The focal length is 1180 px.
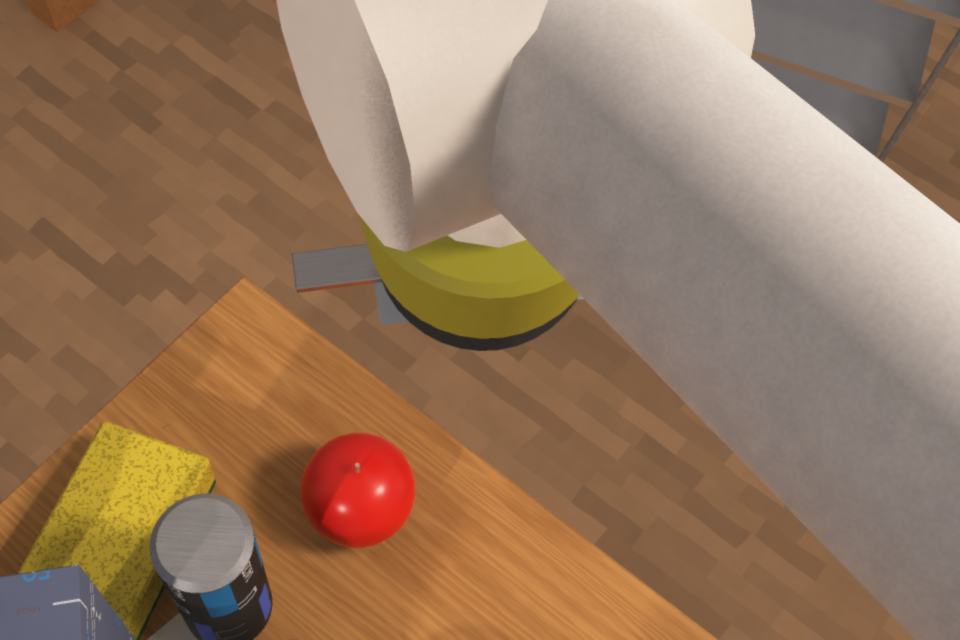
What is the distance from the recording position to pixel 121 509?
71.0 centimetres

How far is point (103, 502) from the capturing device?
2.333ft

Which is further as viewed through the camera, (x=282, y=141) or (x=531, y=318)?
(x=282, y=141)

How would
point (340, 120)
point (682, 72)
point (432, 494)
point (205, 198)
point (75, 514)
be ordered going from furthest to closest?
point (205, 198) > point (432, 494) > point (75, 514) > point (340, 120) > point (682, 72)

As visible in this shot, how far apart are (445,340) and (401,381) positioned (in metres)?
1.33

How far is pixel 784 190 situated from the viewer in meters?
0.16

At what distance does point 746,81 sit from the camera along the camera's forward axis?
0.581 feet

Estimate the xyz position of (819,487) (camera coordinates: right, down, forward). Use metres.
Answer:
(0.046, 0.022, 0.158)

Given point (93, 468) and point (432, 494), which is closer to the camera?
point (93, 468)

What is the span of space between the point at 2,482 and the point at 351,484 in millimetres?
1037

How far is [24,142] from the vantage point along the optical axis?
1.82 meters

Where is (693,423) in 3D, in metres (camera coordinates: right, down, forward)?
(0.305, 0.148, 1.686)

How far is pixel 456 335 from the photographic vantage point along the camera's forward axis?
1.139ft

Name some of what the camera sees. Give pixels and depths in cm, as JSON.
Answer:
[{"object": "sponge", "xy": [119, 517], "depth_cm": 70.8}]

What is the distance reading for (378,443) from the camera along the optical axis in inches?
28.42

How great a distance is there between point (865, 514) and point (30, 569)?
0.63m

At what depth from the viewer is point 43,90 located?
1874mm

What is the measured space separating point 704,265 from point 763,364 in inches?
0.64
